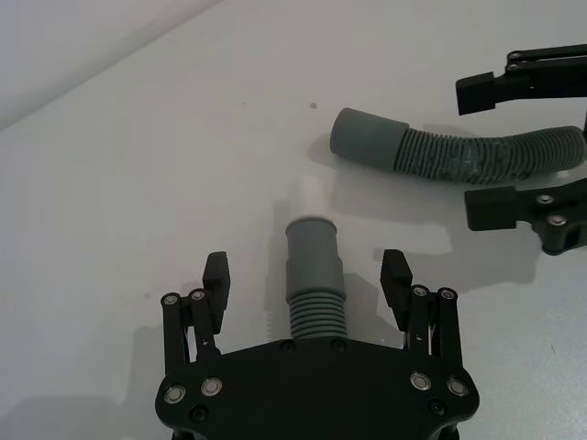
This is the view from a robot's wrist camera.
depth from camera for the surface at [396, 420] approx. 8.3 centimetres
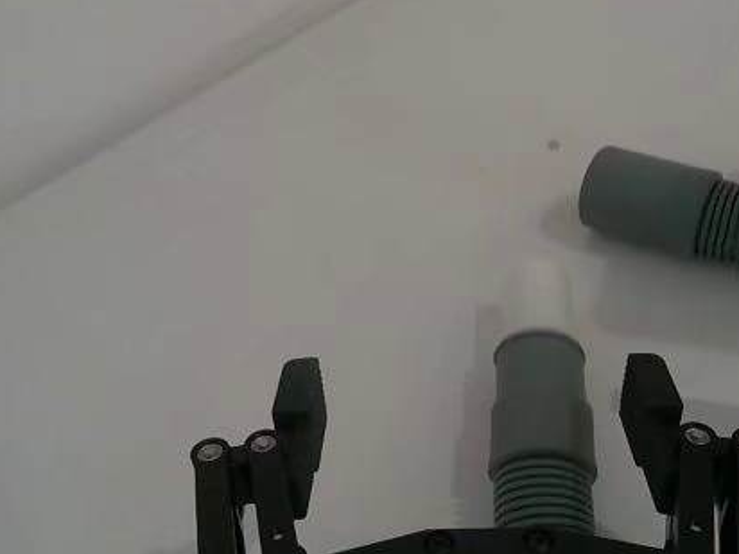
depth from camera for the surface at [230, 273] approx. 21.2 centimetres
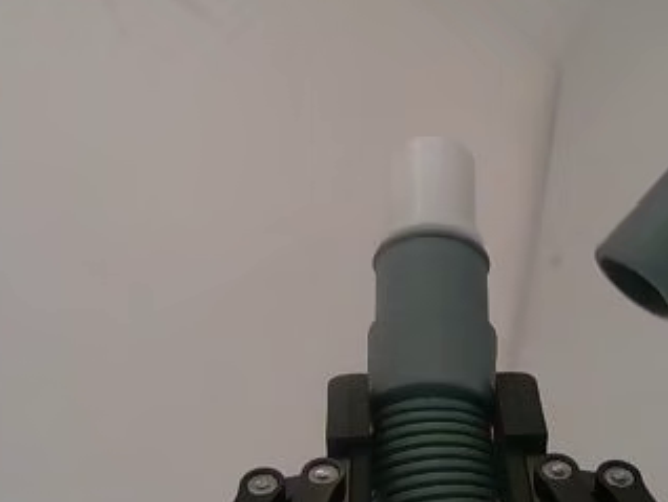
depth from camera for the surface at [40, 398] approx. 45.6 centimetres
